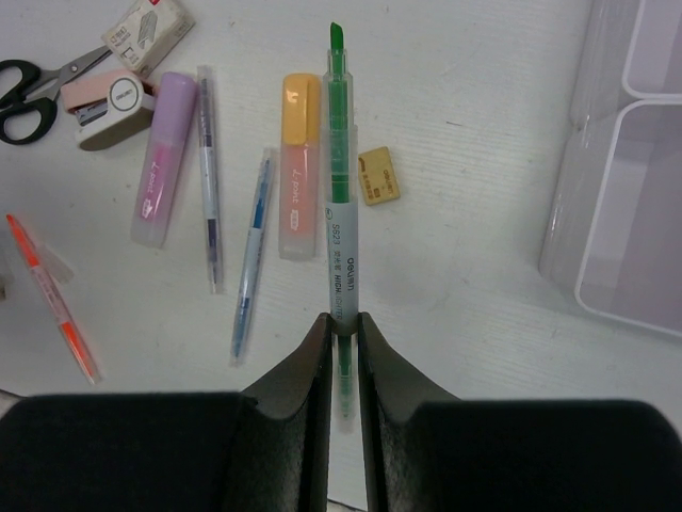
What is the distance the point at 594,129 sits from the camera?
20.6 cm

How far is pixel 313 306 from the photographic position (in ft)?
0.94

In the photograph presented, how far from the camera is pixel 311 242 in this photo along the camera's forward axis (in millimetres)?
282

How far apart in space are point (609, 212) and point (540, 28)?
0.12 metres

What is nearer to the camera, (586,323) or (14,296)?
(586,323)

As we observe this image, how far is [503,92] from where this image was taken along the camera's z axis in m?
0.25

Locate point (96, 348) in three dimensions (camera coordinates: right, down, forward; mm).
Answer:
(-195, 66, 319)

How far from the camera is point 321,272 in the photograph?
0.929 feet

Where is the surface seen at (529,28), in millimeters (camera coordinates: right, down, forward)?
(106, -139, 245)

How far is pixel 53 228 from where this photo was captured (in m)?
0.31

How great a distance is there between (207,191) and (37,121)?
14.6 cm

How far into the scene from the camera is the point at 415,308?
0.905 feet

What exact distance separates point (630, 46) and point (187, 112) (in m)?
0.25

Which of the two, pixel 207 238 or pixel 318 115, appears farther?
pixel 207 238

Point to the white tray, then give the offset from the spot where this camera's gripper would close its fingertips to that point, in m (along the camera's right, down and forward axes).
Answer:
(584, 213), offset (0.113, -0.041, 0.048)

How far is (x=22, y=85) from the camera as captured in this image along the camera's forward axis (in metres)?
0.30

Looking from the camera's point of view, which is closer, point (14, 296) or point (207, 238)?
point (207, 238)

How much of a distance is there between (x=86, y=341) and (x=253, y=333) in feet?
0.45
